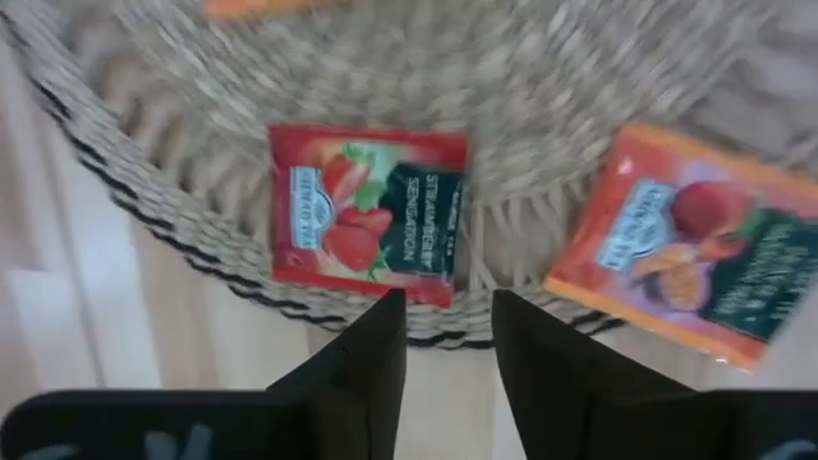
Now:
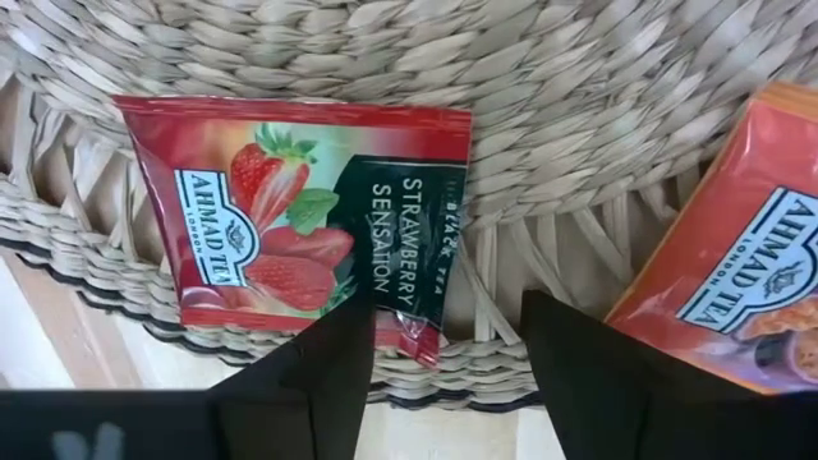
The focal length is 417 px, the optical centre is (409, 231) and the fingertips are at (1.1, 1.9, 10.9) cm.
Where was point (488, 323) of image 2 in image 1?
[478, 275]
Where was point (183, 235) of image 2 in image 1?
[286, 210]
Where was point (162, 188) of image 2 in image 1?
[281, 178]
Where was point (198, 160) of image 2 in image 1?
[307, 162]
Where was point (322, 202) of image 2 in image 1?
[377, 190]
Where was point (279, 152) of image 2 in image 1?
[355, 158]
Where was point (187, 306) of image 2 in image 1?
[277, 264]
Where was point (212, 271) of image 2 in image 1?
[300, 236]
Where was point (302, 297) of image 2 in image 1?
[356, 260]
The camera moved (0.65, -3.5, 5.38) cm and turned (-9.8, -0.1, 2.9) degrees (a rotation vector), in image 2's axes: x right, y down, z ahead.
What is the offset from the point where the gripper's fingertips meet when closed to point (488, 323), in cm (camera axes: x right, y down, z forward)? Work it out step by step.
Match in image 1: (478, 275)
Lens distortion: small
Corrected for the turn = (478, 275) rotated by (9.8, 0.1, -2.9) degrees = (479, 200)
Parallax in y = 200 − 323 = -123 px
Pixels from centre = 200 − 231 = -31 px
Depth = (focal length × move down − pixels from centre × move ahead) ÷ parallax = (417 × (-3.5) − (-31) × 5.38) ÷ (-123) = (-1459.5 − (-166.78)) ÷ (-123) = -1292.72 ÷ (-123) = 10.5 cm
Right of the camera = (x − centre x) × depth ÷ focal length = (488 − 409) × 10.5 ÷ 417 = 2.0 cm
Down from the camera = (y − centre y) × depth ÷ focal length = (323 − 231) × 10.5 ÷ 417 = 2.3 cm
Offset = (right, down, depth) − fingertips = (2.0, 2.3, 10.5) − (1.1, 1.9, 10.9) = (0.9, 0.4, -0.4) cm
Between the fingers? yes
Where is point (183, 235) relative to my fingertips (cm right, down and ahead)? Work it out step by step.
Match in image 1: (286, 210)
Lens distortion: small
Corrected for the turn = (286, 210) rotated by (9.8, 0.1, -2.9) degrees = (281, 144)
Parallax in x = 281 − 183 = 98 px
Pixels from centre = 281 − 409 = -128 px
Depth = (focal length × move right − pixels from centre × move ahead) ÷ parallax = (417 × 0.65 − (-128) × 5.38) ÷ 98 = (271.05 − (-688.64)) ÷ 98 = 959.69 ÷ 98 = 9.8 cm
Right of the camera = (x − centre x) × depth ÷ focal length = (183 − 409) × 9.8 ÷ 417 = -5.3 cm
Down from the camera = (y − centre y) × depth ÷ focal length = (235 − 231) × 9.8 ÷ 417 = 0.1 cm
Offset = (right, down, depth) − fingertips = (-5.3, 0.1, 9.8) − (1.1, 1.9, 10.9) = (-6.4, -1.8, -1.1) cm
Between the fingers? no
